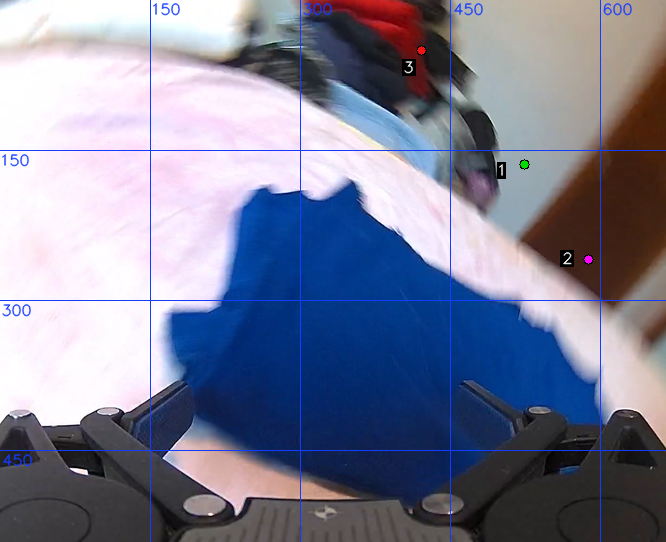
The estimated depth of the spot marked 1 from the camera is 7.0 ft.
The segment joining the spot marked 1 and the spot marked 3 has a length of 3.2 ft.
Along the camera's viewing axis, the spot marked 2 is 7.2 ft out.
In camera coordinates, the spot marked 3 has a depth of 5.2 ft.
